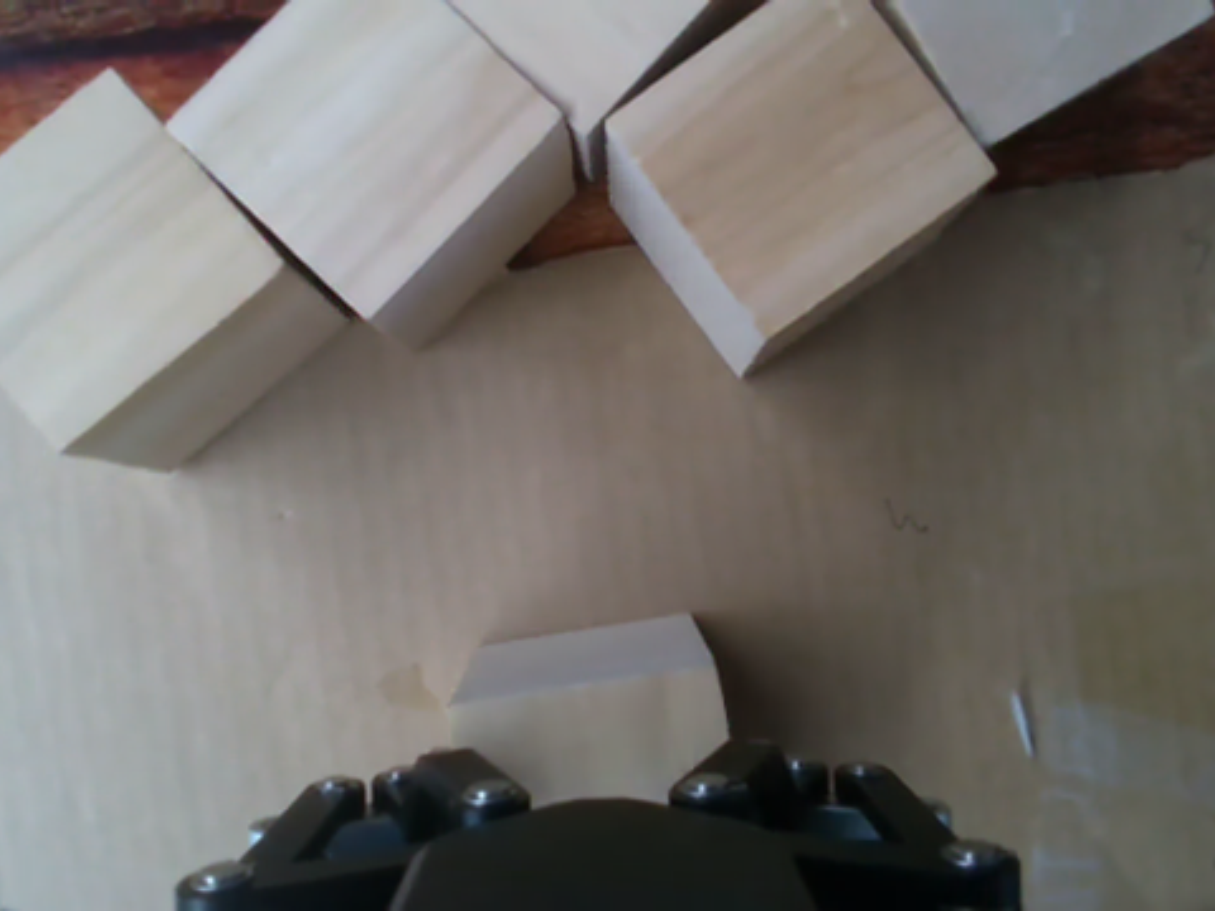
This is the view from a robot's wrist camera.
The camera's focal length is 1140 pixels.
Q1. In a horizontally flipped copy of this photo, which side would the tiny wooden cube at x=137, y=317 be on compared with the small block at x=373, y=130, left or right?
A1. right

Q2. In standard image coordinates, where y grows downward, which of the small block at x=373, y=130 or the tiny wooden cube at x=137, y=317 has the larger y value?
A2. the tiny wooden cube

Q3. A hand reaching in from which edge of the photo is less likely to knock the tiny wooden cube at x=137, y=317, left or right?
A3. right

